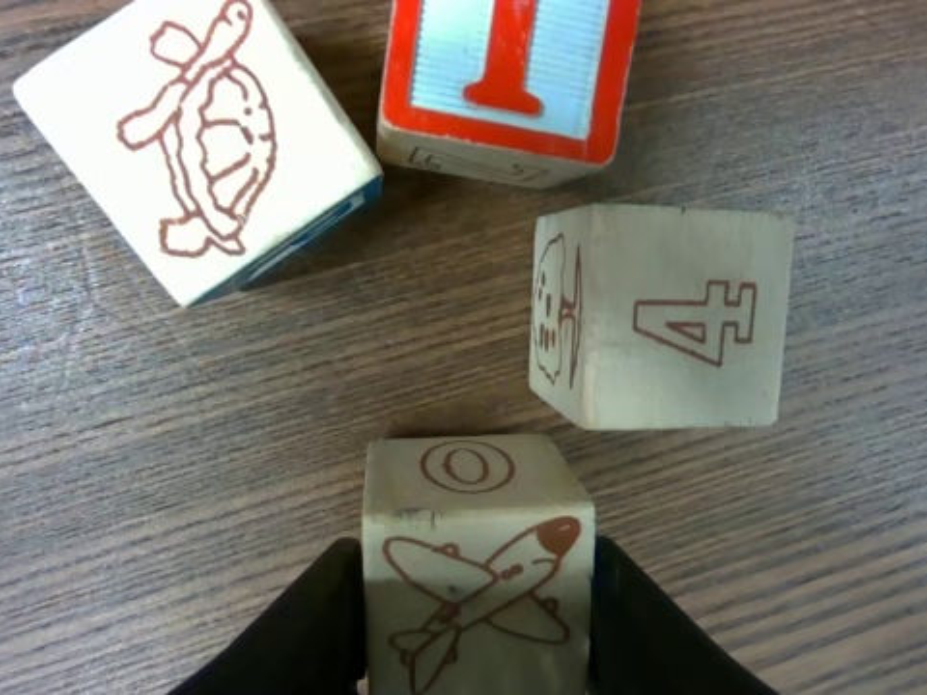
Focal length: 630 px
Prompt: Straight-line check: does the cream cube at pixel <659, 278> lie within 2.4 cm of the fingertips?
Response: Nope

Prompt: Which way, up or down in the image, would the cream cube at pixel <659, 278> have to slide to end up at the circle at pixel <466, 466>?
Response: Down

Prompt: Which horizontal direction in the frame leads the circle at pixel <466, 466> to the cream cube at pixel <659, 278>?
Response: Right

